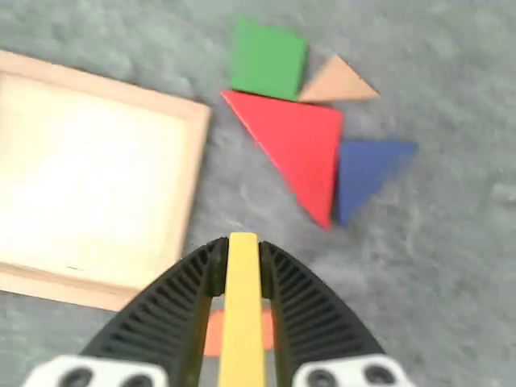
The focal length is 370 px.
<question>0.66 inches wide hole, the green square at pixel (268, 60) pass or not
(yes/no)</question>
<answer>No</answer>
<question>So how far away from us is the dark blue triangle at pixel (368, 165) in this picture? Report lengths in inches. Roughly is fine. Don't use digits.</question>
<answer>Eight inches</answer>
<question>I need the actual distance from the tan triangle at pixel (335, 81) to the dark blue triangle at pixel (368, 165), not the on-screen one. Report lengths in inches. Roughly is fine. Don't use digits.</question>
<answer>Two inches</answer>
